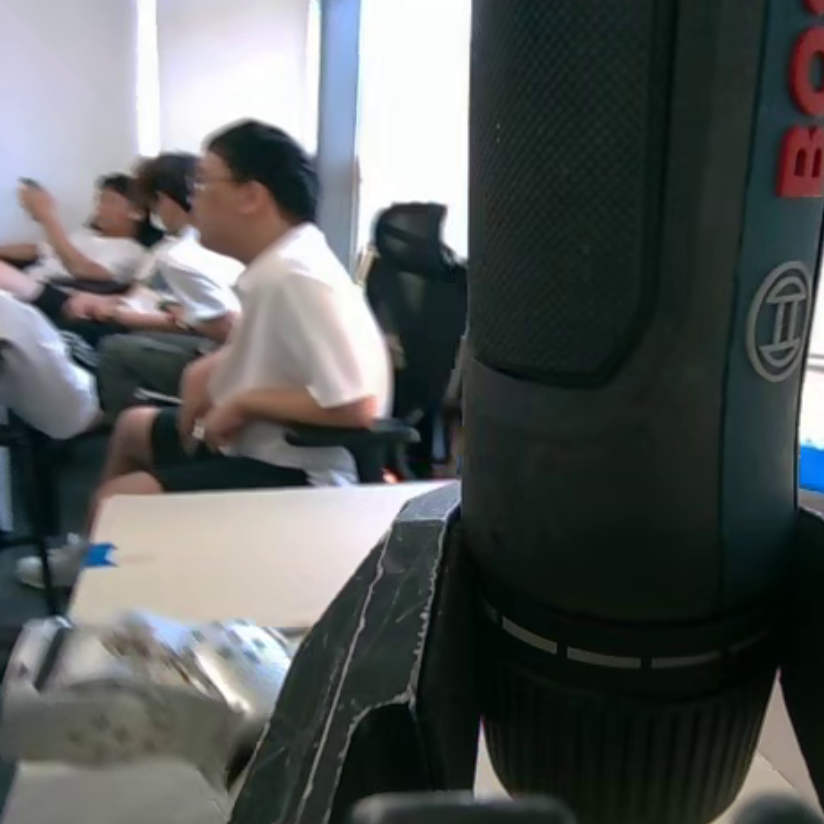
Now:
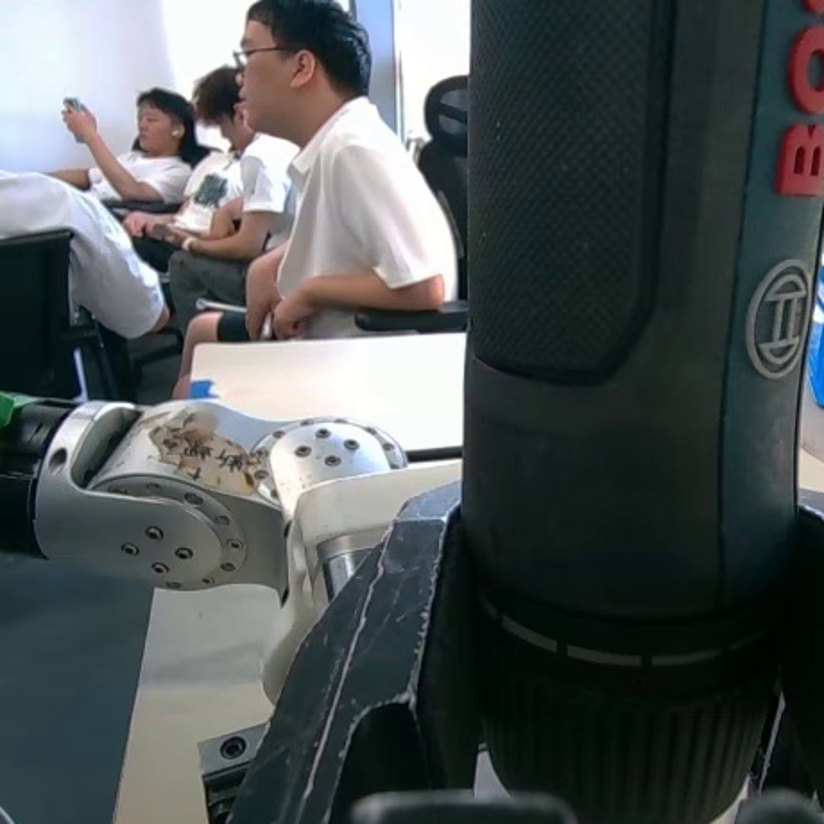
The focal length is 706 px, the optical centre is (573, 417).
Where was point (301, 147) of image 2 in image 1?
[246, 266]
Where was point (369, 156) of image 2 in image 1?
[309, 284]
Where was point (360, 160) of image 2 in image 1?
[300, 287]
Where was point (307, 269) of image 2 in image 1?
[241, 380]
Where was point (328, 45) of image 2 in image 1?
[279, 178]
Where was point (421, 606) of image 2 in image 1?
on the gripper
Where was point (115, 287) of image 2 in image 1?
[46, 392]
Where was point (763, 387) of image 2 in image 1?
on the gripper
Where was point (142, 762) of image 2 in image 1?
out of view
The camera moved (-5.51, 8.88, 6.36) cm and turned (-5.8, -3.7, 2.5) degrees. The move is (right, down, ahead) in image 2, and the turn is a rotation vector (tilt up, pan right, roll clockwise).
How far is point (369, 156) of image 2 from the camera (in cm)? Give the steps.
In image 1: (309, 284)
Lens distortion: small
Without the rotation = (309, 284) rotated by (5.8, 3.7, -2.5) degrees = (347, 223)
Shift in y = 223 - 156 = 67 px
Pixels from centre = 223 - 417 = -194 px
Depth = (focal length * move down - pixels from centre * move ahead) / shift = (706 * 8.88 - (-194) * 6.36) / 67 = (6269.28 - (-1233.84)) / 67 = 7503.12 / 67 = 112.0 cm
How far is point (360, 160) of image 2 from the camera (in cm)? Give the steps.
In image 1: (300, 287)
Lens distortion: small
Without the rotation = (300, 287) rotated by (5.8, 3.7, -2.5) degrees = (339, 227)
Shift in y = 227 - 160 = 67 px
Pixels from centre = 227 - 417 = -190 px
Depth = (focal length * move down - pixels from centre * move ahead) / shift = (706 * 8.88 - (-190) * 6.36) / 67 = (6269.28 - (-1208.4)) / 67 = 7477.68 / 67 = 111.6 cm
